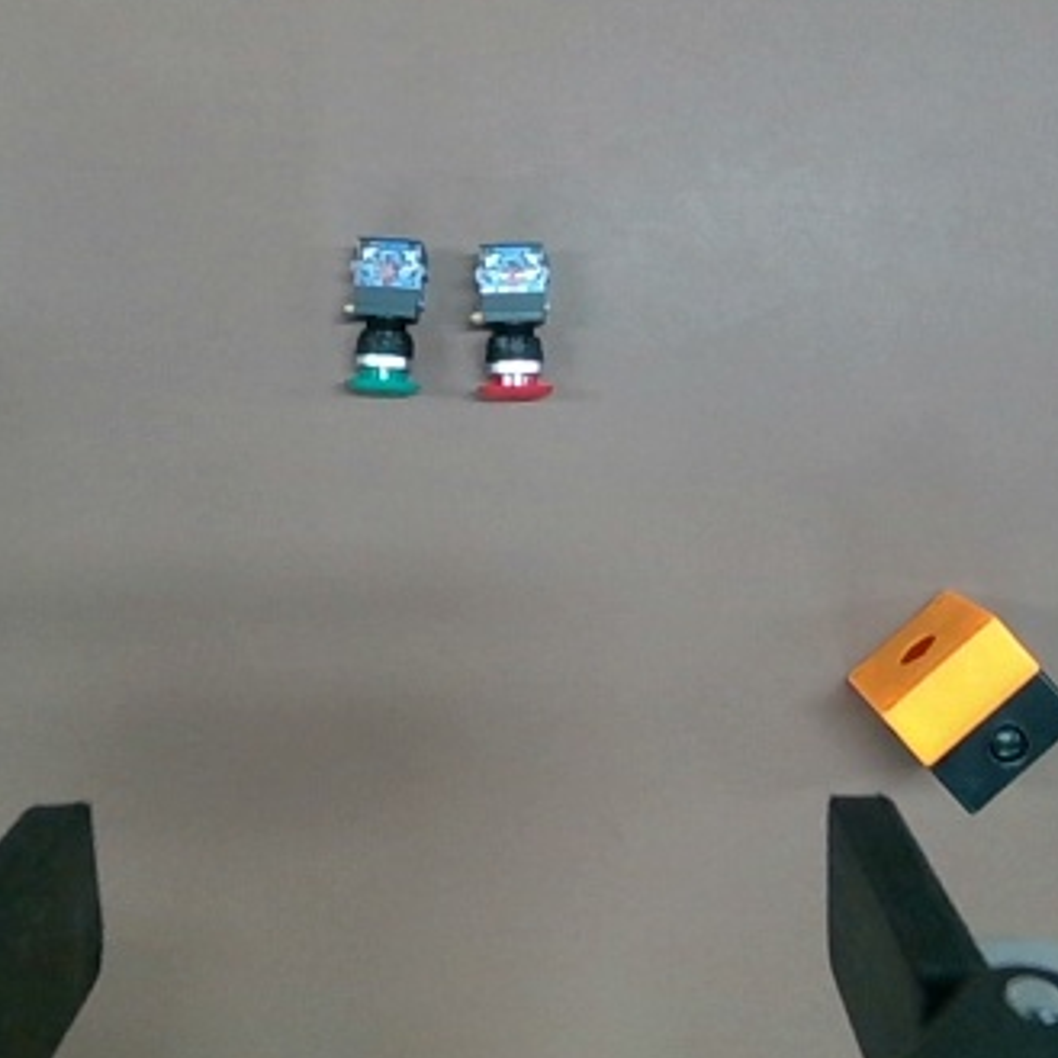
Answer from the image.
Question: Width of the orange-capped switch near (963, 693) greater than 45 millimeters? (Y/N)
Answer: Y

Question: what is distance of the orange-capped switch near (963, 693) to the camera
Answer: The range from the camera to the orange-capped switch near (963, 693) is 58.4 centimeters.

